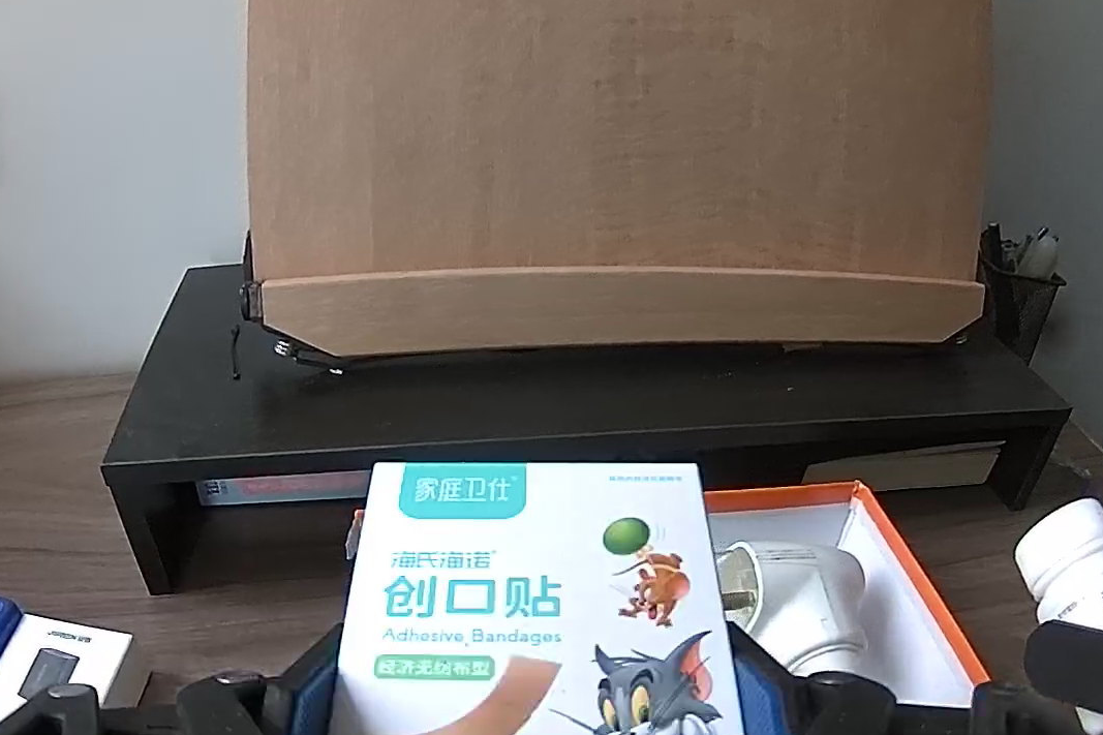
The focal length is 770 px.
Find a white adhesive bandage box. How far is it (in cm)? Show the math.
Position in the image: (530, 647)
Edge pixels: (341, 639), (735, 675)
Size in pixels = sqrt((735 - 341)^2 + (675 - 639)^2) = 396 px
Physical size ≈ 6.6 cm
Distance from the camera = focal length * physical size / size in pixels = 770 * 6.6 / 396 = 12.8 cm
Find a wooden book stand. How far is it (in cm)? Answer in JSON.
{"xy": [613, 99], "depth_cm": 31.7}
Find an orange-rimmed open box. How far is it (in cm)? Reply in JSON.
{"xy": [918, 575], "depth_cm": 28.9}
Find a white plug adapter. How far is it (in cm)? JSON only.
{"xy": [799, 601], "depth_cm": 27.7}
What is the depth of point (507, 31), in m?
0.30
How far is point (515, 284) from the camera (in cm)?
32.9
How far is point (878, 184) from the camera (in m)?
0.35
